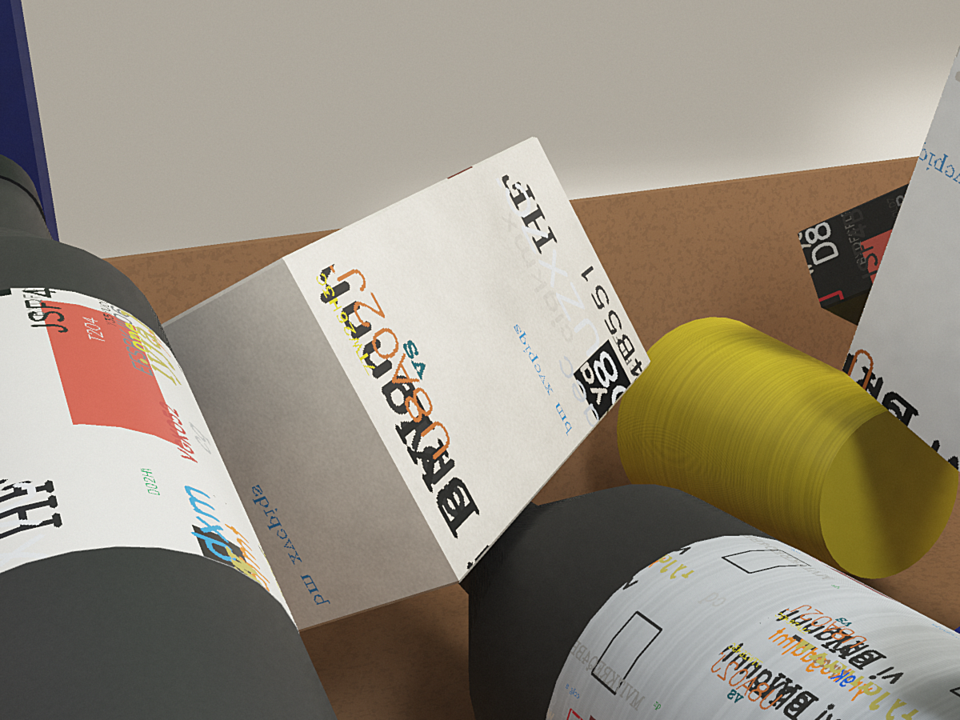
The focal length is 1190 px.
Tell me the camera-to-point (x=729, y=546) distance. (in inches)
9.0
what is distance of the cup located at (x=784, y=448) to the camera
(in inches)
14.0
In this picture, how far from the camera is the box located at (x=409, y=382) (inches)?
9.8
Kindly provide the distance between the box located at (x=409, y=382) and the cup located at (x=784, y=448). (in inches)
5.9
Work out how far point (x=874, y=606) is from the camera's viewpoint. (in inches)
8.0
